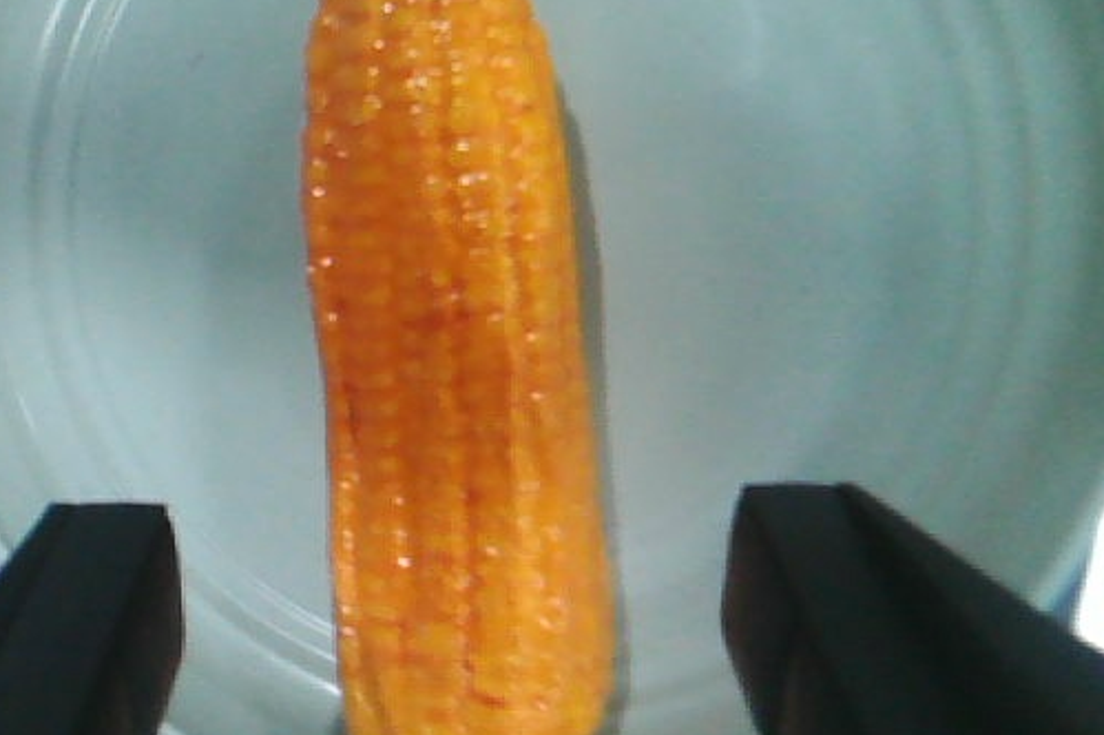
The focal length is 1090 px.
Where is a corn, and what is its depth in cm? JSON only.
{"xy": [456, 370], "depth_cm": 15.3}
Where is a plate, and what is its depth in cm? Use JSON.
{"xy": [877, 171], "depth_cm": 16.7}
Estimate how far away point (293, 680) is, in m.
0.195
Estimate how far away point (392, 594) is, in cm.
15.8
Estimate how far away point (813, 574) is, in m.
0.103
